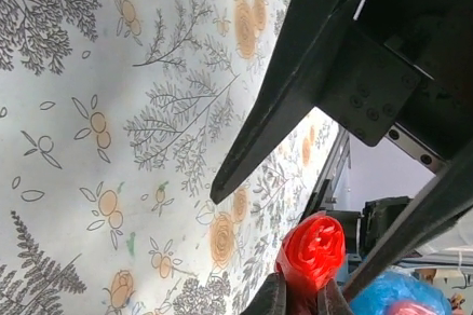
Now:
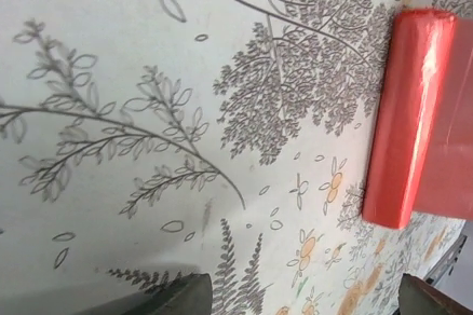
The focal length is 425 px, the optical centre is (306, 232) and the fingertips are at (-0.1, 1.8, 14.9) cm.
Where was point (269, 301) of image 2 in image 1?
[90, 273]
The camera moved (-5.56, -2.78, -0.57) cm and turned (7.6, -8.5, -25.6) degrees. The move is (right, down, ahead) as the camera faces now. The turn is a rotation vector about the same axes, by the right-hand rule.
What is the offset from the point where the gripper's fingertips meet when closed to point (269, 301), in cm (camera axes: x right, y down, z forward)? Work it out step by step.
In image 1: (90, 273)
Lens distortion: small
Without the rotation = (90, 273) rotated by (-7.6, 8.5, 25.6) degrees = (153, 245)
Shift in x = 153 - 269 = -116 px
Pixels from centre = 153 - 306 = -153 px
Depth = (focal length * move right - pixels from centre * move ahead) / shift = (425 * (-5.56) - (-153) * (-0.57)) / (-116) = (-2363 - 87.21) / (-116) = -2450.21 / (-116) = 21.1 cm
Right of the camera = (x - centre x) * depth / focal length = (269 - 306) * 21.1 / 425 = -1.8 cm
Down from the camera = (y - centre y) * depth / focal length = (301 - 232) * 21.1 / 425 = 3.4 cm
From the fingertips = (right, down, depth) - fingertips = (-1.8, 3.4, 21.1) - (-0.1, 1.8, 14.9) = (-1.7, 1.6, 6.2) cm
Between the fingers? no
